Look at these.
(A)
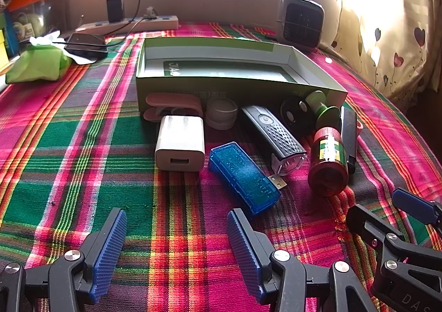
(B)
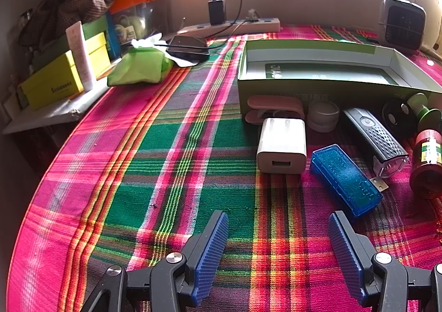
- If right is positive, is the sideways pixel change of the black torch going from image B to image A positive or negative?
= negative
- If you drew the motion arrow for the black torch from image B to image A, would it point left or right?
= left
